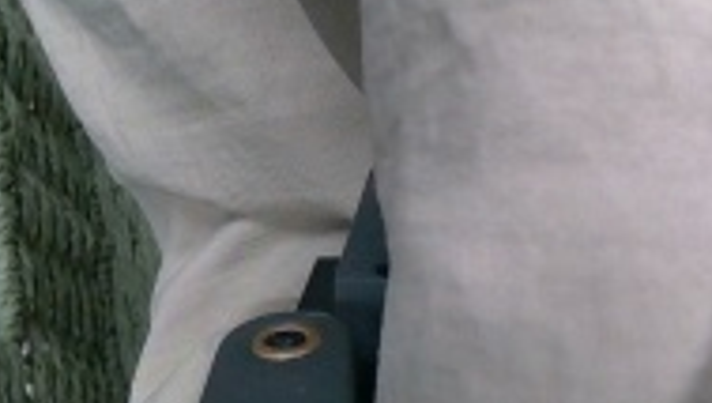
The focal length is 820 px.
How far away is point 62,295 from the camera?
24.2 centimetres

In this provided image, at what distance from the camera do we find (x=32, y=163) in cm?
24.0

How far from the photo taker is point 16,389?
0.199 m

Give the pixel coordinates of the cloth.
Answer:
[608,235]

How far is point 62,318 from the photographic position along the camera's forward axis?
0.238 metres

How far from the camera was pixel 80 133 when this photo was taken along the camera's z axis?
29.6cm

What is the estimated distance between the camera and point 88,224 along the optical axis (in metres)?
0.276

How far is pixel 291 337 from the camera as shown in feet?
0.268
